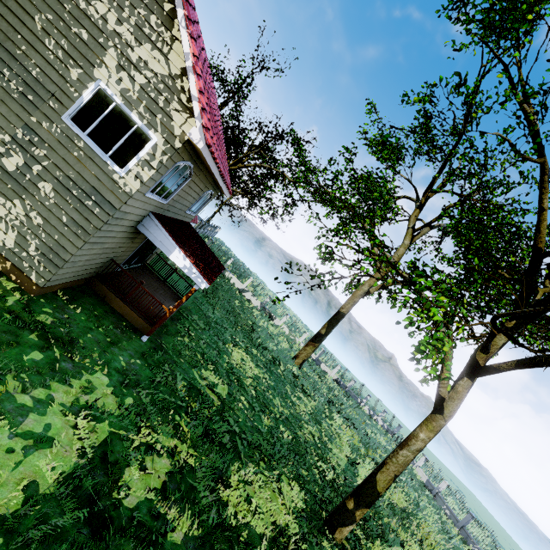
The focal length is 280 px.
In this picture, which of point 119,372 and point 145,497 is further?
point 119,372

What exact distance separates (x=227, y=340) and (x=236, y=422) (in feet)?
21.4

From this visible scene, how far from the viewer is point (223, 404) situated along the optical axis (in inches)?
433

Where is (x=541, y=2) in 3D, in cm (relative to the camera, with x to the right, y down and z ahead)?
(829, -847, 854)

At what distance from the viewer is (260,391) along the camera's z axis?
14.9m

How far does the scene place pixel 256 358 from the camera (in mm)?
18656

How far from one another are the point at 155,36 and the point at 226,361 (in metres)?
12.9

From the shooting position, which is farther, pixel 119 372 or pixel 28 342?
pixel 119 372

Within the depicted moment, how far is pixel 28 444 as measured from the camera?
4906 mm

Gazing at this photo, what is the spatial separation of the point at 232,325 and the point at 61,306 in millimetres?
12525

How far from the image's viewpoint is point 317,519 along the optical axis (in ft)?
32.6

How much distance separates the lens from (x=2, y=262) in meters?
7.39

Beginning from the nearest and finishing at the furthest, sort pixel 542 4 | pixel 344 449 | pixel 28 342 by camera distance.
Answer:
pixel 28 342 < pixel 542 4 < pixel 344 449

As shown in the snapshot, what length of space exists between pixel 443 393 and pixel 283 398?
356 inches

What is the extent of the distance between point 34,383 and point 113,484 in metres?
2.65

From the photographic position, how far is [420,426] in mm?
10500

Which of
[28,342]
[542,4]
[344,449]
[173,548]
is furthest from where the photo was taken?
[344,449]

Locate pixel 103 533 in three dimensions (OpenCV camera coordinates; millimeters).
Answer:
(-2920, 4398, 4684)

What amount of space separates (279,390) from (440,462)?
3264 inches

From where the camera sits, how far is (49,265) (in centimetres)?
748

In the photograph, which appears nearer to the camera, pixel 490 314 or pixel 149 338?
pixel 149 338

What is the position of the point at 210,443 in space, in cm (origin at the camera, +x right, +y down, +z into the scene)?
(-192, 507, 825)

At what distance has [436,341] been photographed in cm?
699
